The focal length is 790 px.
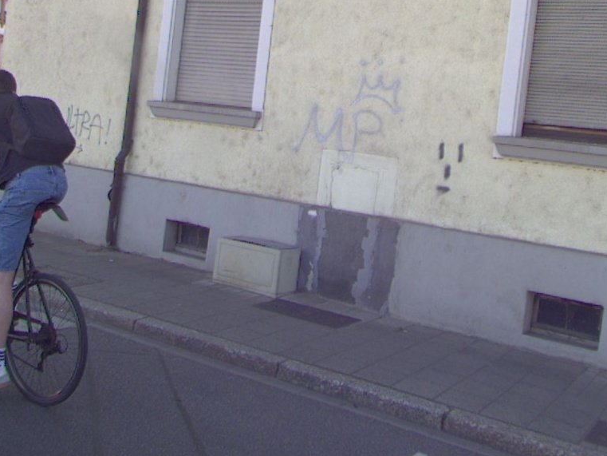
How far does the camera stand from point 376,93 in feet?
24.3

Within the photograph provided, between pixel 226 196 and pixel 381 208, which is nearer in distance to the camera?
pixel 381 208

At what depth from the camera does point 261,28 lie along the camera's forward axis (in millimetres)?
8060

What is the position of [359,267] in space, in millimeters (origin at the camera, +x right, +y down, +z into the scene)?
(525, 356, 7442)

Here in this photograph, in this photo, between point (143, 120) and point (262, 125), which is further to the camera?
point (143, 120)

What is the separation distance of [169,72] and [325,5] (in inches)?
83.3

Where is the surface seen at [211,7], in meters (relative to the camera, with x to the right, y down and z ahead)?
(-1.02, -2.35, 8.58)

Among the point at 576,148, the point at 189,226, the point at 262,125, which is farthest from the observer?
the point at 189,226

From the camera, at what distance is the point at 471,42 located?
687 centimetres

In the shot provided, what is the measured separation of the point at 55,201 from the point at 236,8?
4.69 metres

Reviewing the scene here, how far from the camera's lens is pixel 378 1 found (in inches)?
289

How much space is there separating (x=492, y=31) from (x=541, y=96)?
2.28 feet

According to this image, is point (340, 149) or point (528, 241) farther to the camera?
point (340, 149)

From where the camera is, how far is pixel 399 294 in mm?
7233

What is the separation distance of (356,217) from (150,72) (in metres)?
3.10

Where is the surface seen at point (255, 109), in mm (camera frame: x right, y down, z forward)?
(-493, -1174, 8077)

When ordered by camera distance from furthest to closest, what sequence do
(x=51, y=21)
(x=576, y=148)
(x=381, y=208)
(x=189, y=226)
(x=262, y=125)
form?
(x=51, y=21) → (x=189, y=226) → (x=262, y=125) → (x=381, y=208) → (x=576, y=148)

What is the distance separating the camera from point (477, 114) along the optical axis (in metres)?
6.90

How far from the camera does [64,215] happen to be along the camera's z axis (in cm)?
435

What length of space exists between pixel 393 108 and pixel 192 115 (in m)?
2.34

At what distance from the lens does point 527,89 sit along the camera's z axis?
6759 mm

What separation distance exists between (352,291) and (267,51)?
2518 mm

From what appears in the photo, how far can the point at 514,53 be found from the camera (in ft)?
21.9
